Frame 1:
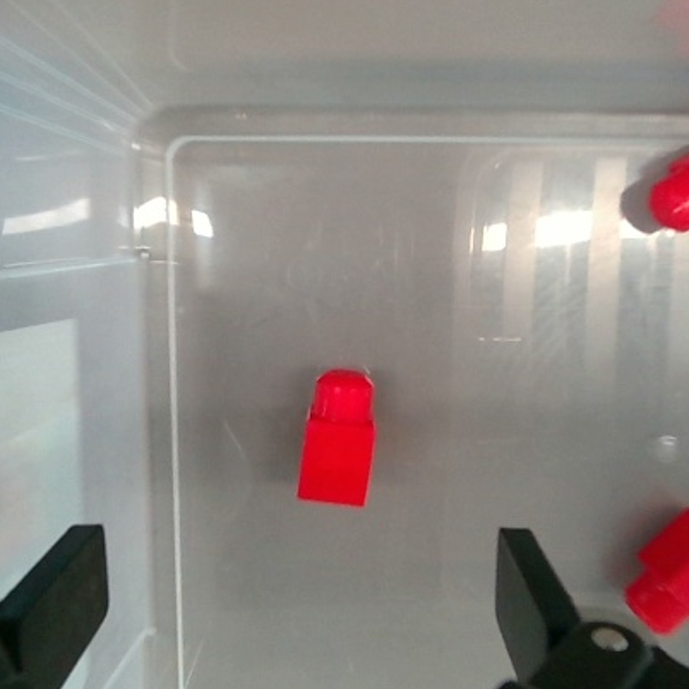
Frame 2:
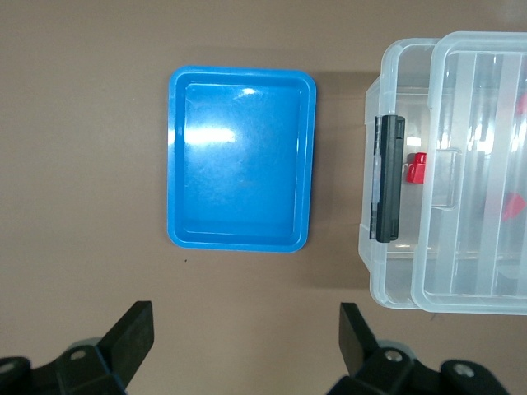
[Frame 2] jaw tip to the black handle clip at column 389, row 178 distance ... 343mm
